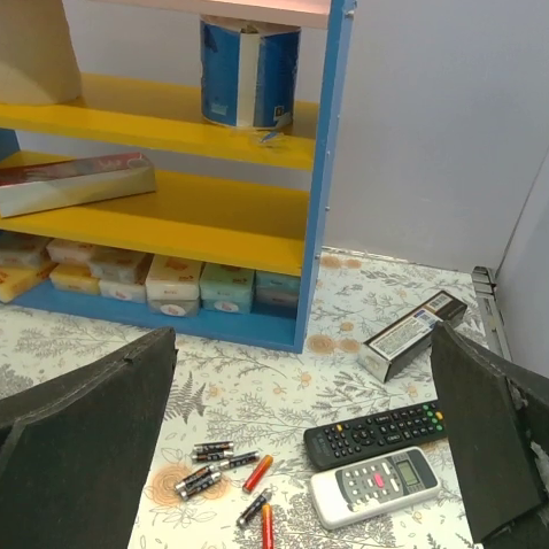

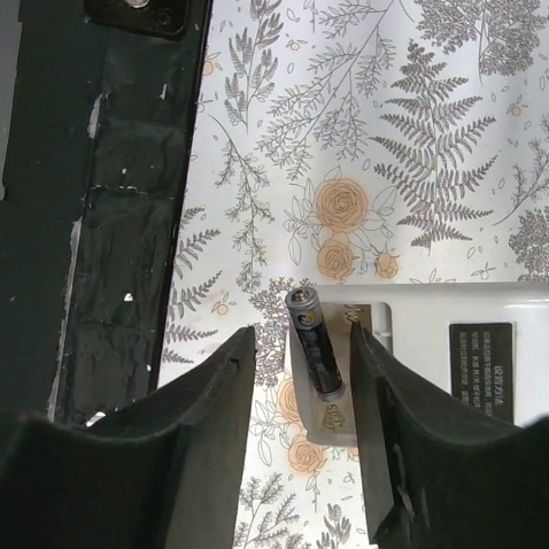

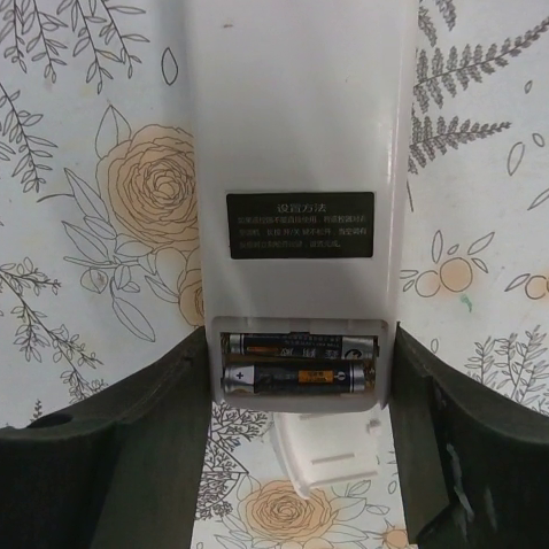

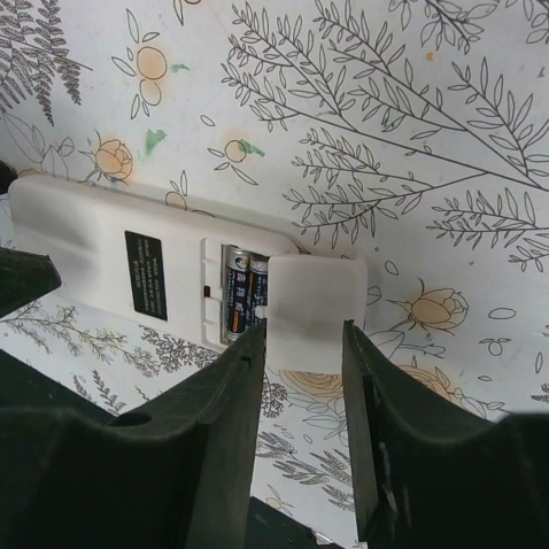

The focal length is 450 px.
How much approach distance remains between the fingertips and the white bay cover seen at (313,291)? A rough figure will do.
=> ~16 millimetres.
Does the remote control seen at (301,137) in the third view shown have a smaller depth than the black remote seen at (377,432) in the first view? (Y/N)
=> Y.
